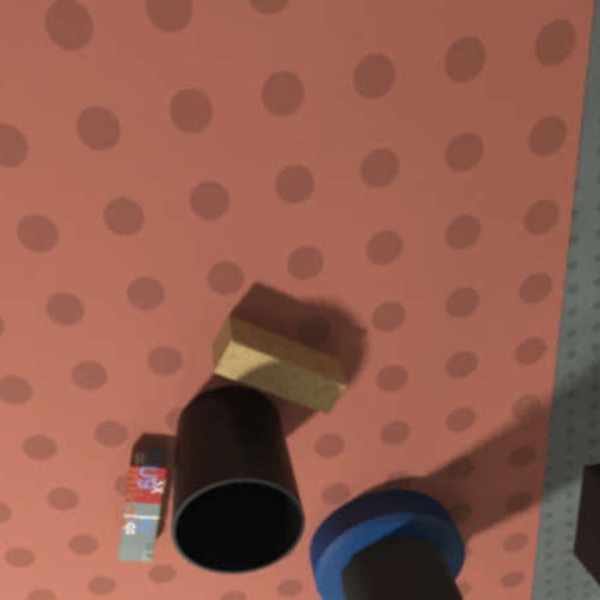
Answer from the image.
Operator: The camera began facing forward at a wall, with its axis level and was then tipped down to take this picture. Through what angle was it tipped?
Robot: 61°
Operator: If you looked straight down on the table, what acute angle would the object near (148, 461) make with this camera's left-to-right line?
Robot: 77°
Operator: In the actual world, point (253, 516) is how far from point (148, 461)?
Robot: 0.06 meters
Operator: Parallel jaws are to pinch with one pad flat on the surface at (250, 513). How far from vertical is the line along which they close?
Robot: 89°
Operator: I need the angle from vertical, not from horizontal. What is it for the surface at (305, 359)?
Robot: 0°
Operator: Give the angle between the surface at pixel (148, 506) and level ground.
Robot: 0°
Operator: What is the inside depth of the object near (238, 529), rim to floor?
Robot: 0.06 meters
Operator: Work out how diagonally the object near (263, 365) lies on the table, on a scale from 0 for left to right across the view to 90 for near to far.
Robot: 30°
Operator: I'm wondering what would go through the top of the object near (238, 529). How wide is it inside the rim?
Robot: 0.05 meters
